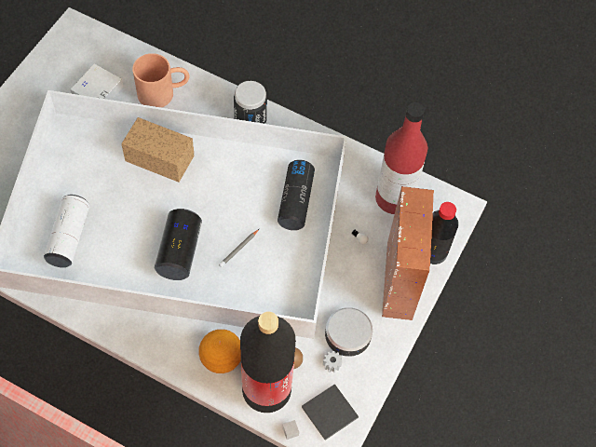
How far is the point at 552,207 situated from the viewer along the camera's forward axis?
8.980 feet

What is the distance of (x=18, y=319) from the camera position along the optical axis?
8.270ft

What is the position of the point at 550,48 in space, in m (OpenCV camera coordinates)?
(0.770, -0.532, 3.005)

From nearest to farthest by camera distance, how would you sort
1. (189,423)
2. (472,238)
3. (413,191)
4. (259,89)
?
(413,191) → (259,89) → (189,423) → (472,238)

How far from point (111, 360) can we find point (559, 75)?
1.555m

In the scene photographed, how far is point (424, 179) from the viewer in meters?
1.978

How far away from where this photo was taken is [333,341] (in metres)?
1.767

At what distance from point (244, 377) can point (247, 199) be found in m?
0.426

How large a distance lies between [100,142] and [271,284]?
0.466 meters

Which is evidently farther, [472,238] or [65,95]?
[472,238]

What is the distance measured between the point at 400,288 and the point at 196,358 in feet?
1.279

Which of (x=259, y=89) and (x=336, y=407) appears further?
(x=259, y=89)

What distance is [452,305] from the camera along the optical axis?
101.68 inches

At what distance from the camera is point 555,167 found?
2.801m

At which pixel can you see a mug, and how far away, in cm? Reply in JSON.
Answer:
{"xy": [152, 73], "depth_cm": 204.7}

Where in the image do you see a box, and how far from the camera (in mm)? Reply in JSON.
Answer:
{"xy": [408, 253], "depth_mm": 1656}

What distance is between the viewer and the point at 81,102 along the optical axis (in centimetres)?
197.0

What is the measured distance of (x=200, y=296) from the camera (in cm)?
183.4

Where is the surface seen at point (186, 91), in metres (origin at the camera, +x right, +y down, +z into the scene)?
(-0.232, -0.275, 2.060)
